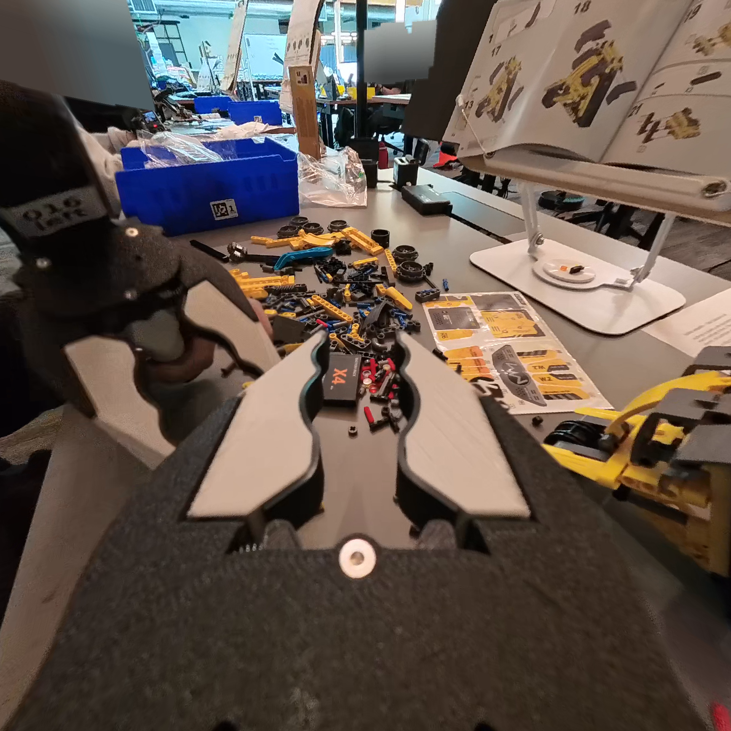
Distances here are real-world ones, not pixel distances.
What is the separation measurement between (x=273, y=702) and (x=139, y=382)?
0.162 m

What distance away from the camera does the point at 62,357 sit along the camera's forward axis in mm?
149

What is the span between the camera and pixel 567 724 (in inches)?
1.45

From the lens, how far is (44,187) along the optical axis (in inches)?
5.22

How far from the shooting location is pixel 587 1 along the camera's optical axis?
0.247 metres

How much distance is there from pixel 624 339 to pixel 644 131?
0.183 m

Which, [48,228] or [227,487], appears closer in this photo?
[227,487]

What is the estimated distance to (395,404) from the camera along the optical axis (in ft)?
0.837

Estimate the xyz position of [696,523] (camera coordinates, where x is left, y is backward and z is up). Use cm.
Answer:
(-16.7, -15.5, -8.0)

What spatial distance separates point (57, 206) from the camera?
147 millimetres

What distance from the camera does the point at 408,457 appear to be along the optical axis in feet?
0.247

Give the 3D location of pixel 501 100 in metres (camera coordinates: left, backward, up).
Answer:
(-0.141, -0.318, 0.275)

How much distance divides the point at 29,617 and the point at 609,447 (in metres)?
0.330

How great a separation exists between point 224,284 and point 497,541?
0.188m

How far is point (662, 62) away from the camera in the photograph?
23.7 cm

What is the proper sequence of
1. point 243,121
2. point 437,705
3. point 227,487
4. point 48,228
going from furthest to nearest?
point 243,121 > point 48,228 > point 227,487 > point 437,705

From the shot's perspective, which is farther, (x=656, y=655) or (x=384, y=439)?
(x=384, y=439)

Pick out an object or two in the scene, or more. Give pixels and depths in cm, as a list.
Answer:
- sticker sheet (506, 340): 32.1 cm
- black battery box (340, 379): 26.2 cm
- blue bin (209, 185): 50.3 cm
- instruction booklet (593, 79): 25.1 cm
